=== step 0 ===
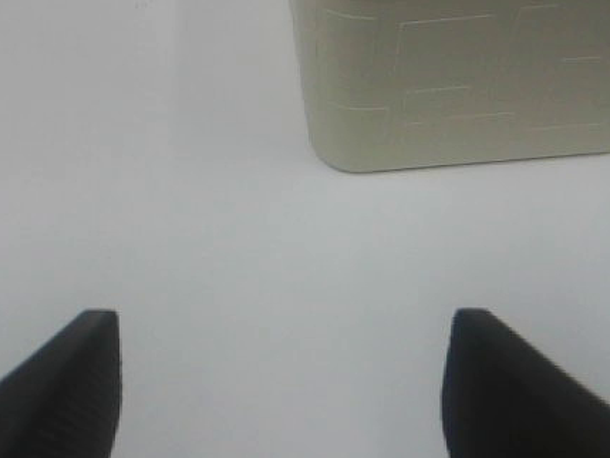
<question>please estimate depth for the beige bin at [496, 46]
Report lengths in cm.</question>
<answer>It's 35.0 centimeters away.</answer>
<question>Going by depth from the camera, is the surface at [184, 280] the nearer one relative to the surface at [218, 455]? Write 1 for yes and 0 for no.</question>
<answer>0</answer>
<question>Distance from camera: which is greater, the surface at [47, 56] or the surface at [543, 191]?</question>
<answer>The surface at [47, 56] is further.</answer>
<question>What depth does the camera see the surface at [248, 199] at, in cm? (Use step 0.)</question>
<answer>Roughly 43.7 centimeters.</answer>
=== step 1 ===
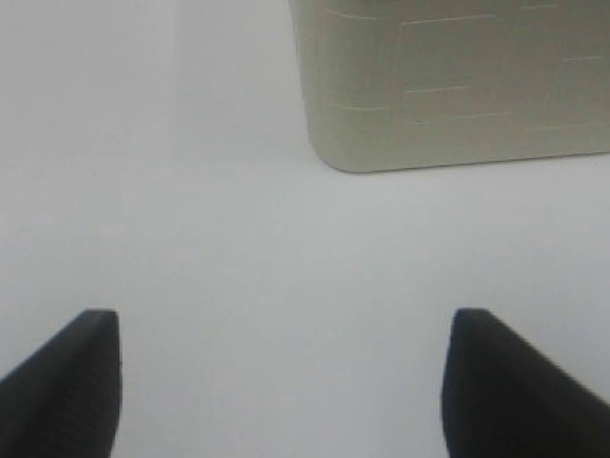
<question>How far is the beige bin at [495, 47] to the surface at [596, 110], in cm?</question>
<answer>roughly 8.8 centimeters</answer>
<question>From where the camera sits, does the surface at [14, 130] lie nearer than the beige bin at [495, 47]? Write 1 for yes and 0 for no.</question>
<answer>0</answer>
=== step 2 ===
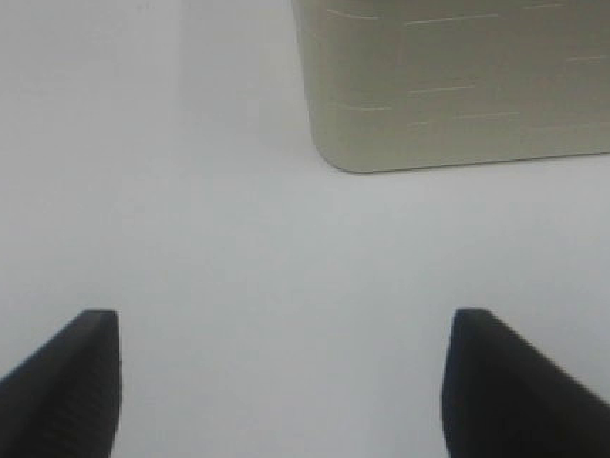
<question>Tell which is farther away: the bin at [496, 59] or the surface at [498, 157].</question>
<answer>The more distant is the surface at [498, 157].</answer>
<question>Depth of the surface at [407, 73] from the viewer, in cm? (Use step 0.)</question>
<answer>The camera is 36.4 centimeters from the surface at [407, 73].</answer>
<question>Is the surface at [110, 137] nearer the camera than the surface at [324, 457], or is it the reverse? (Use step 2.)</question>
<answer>The surface at [324, 457], by the look of it.</answer>
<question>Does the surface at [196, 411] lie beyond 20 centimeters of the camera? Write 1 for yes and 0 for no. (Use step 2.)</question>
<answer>1</answer>
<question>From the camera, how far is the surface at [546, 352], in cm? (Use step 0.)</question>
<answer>Approximately 38.1 centimeters.</answer>
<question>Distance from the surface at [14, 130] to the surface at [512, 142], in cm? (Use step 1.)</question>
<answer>Around 32.0 centimeters, point to point.</answer>
